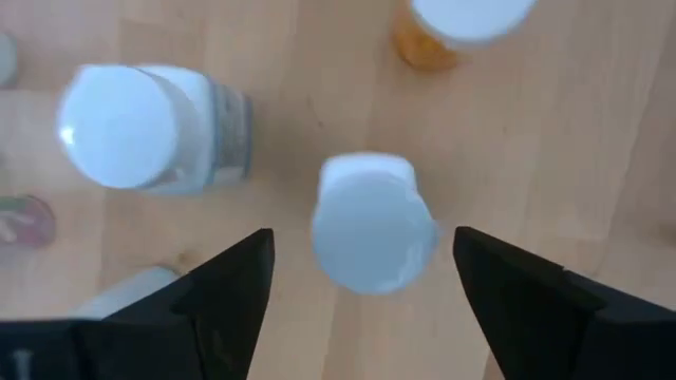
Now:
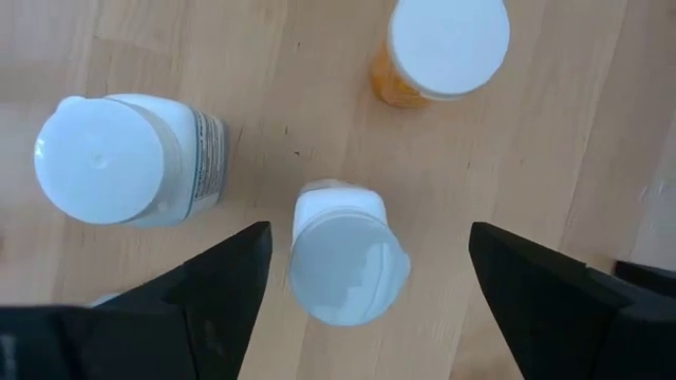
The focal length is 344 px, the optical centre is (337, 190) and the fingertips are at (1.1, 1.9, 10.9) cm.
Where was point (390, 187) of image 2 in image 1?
[418, 157]
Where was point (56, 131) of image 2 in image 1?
[79, 101]
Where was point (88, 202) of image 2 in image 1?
[109, 165]
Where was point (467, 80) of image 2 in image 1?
[495, 20]
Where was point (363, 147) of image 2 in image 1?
[389, 115]
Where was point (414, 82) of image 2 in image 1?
[435, 32]
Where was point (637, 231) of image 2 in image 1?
out of view
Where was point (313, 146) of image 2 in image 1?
[336, 115]
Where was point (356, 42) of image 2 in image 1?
[378, 3]
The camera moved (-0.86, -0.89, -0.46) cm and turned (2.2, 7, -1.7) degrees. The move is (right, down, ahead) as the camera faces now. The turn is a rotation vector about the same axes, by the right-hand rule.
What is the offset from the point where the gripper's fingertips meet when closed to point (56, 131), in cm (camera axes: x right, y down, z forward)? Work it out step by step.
Same point in image 1: (79, 101)
Lens distortion: small
Corrected for the turn = (79, 101) rotated by (-2.2, -7, 1.7) degrees = (13, 97)
Parallax in x = 13 - 56 = -43 px
Pixels from centre = 13 - 337 = -324 px
Depth = (focal length * move right - pixels from centre * move ahead) / parallax = (344 * (-0.86) - (-324) * (-0.46)) / (-43) = (-295.84 - 149.04) / (-43) = -444.88 / (-43) = 10.3 cm
Right of the camera = (x - centre x) * depth / focal length = (56 - 337) * 10.3 / 344 = -8.4 cm
Down from the camera = (y - centre y) * depth / focal length = (131 - 190) * 10.3 / 344 = -1.8 cm
Offset = (right, down, depth) - fingertips = (-8.4, -1.8, 10.3) - (1.1, 1.9, 10.9) = (-9.5, -3.7, -0.6) cm
Would closing now pinch that exact spot? no
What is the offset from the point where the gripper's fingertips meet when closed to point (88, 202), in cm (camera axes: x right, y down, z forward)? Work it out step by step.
Same point in image 1: (109, 165)
Lens distortion: small
Corrected for the turn = (109, 165) rotated by (-2.2, -7, 1.7) degrees = (44, 168)
Parallax in x = 44 - 88 = -44 px
Pixels from centre = 44 - 337 = -293 px
Depth = (focal length * move right - pixels from centre * move ahead) / parallax = (344 * (-0.86) - (-293) * (-0.46)) / (-44) = (-295.84 - 134.78) / (-44) = -430.62 / (-44) = 9.8 cm
Right of the camera = (x - centre x) * depth / focal length = (88 - 337) * 9.8 / 344 = -7.1 cm
Down from the camera = (y - centre y) * depth / focal length = (202 - 190) * 9.8 / 344 = 0.3 cm
Offset = (right, down, depth) - fingertips = (-7.1, 0.3, 9.8) - (1.1, 1.9, 10.9) = (-8.2, -1.6, -1.1) cm
Would closing now pinch that exact spot? no
